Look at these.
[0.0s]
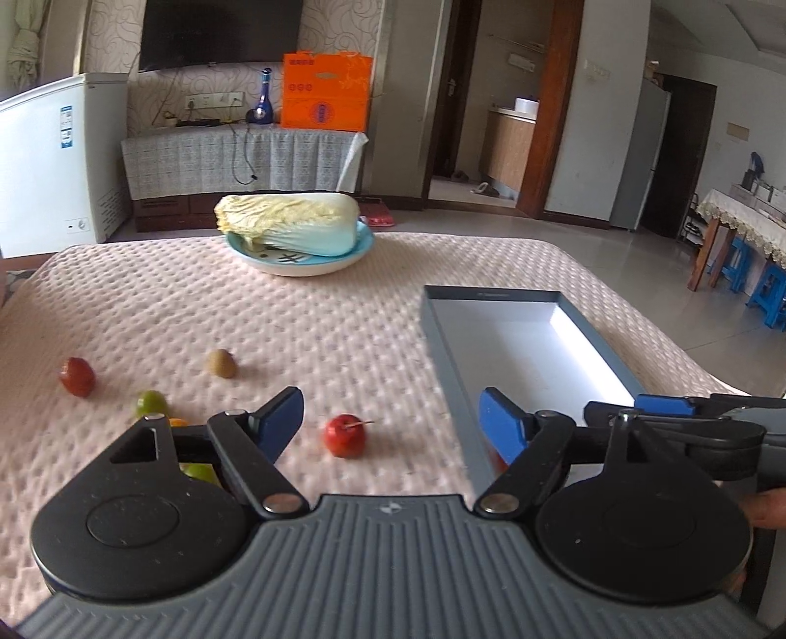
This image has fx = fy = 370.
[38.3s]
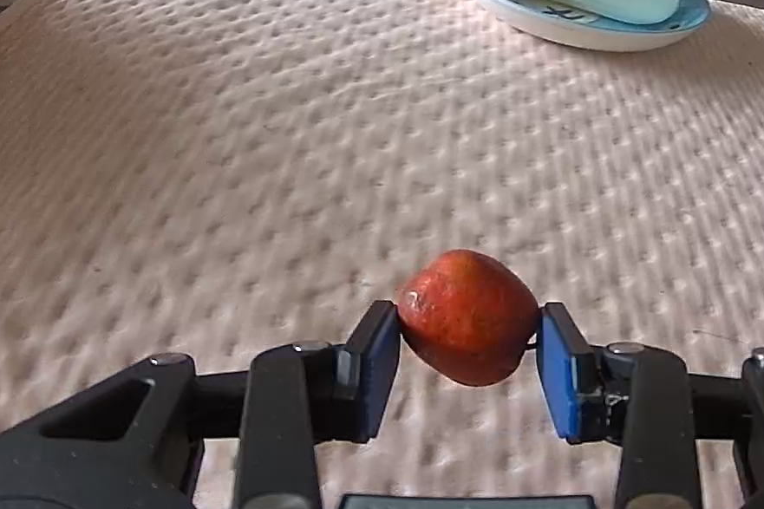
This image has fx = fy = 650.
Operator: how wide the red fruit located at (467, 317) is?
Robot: The red fruit located at (467, 317) is approximately 31 millimeters in width.
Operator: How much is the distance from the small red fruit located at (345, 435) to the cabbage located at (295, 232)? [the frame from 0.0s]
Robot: The cabbage located at (295, 232) lies at a distance from the small red fruit located at (345, 435) of about 293 millimeters.
